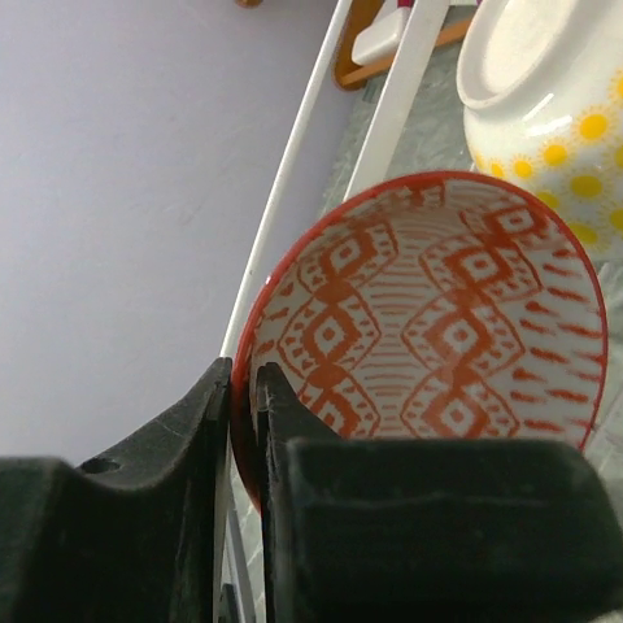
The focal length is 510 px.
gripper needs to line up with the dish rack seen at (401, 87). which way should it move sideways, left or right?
Right

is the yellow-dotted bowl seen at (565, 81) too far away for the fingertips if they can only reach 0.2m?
No

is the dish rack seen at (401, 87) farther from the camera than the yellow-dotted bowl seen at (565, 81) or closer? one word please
Farther

